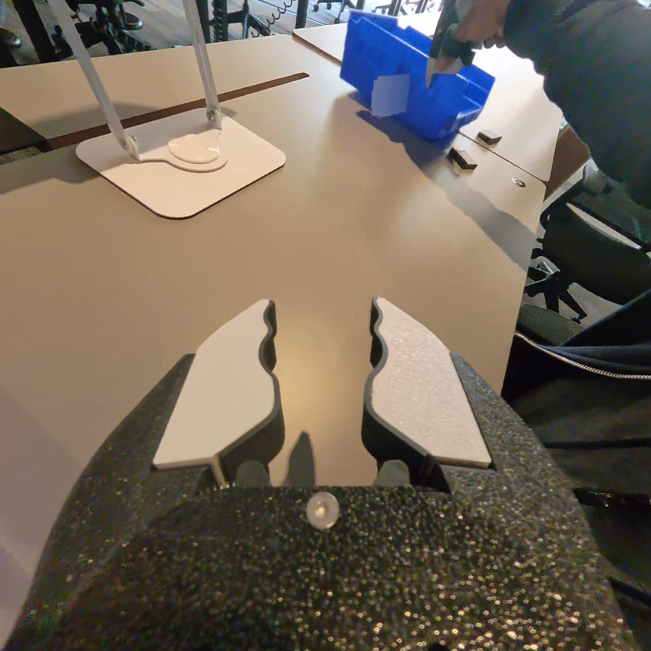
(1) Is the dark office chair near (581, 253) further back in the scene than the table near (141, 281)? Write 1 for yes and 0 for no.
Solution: 1
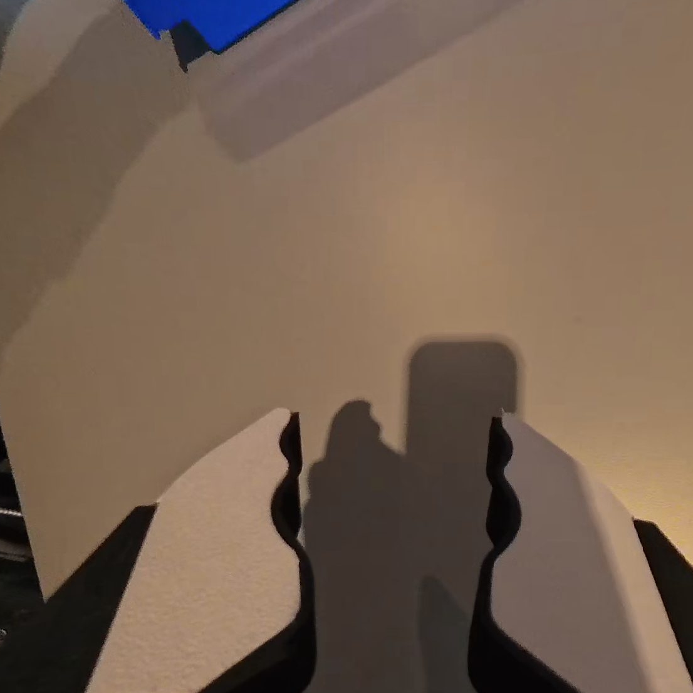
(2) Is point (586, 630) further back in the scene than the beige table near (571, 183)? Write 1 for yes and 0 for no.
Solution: 0
